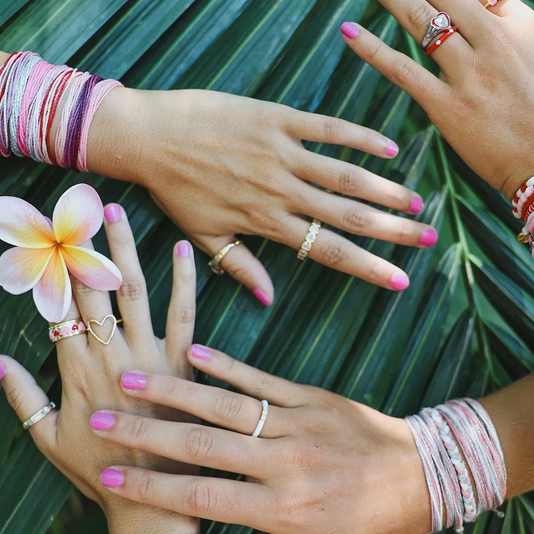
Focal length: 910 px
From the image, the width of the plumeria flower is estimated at 6.1 cm.
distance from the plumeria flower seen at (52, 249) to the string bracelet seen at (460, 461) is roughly 22.1 cm
